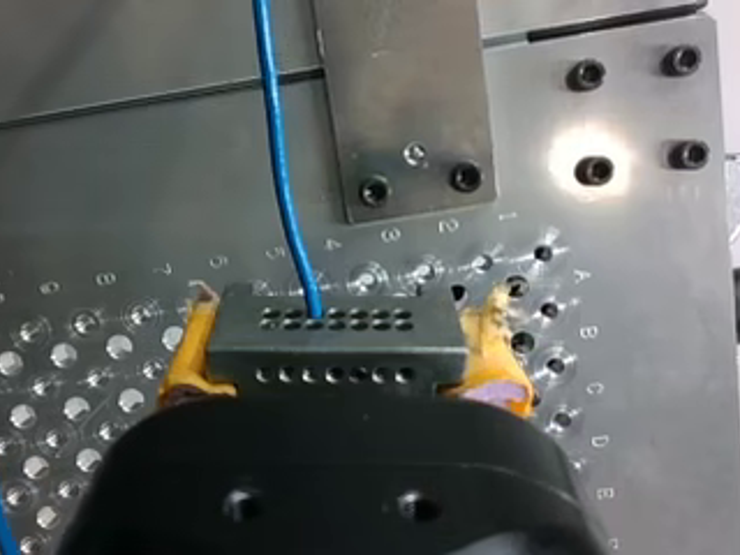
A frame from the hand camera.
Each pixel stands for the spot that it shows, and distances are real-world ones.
Pixel (493,274) from pixel (84,163), distance?
0.144 metres
How far is pixel (84,163) from where the picture was taken?
0.231 metres
depth from camera for pixel (493,274)
0.240 metres
How far away from the viewer does pixel (477,285) sit?
0.241 metres
Camera distance of pixel (172,186)?
0.233 metres
How far is pixel (253,408) away from pixel (678,403)?
0.210 metres
Is pixel (690,98) at less than 0.15 metres from the camera? (yes/no)
no
Along the viewing direction, how far away is pixel (678,403)?
0.250 metres
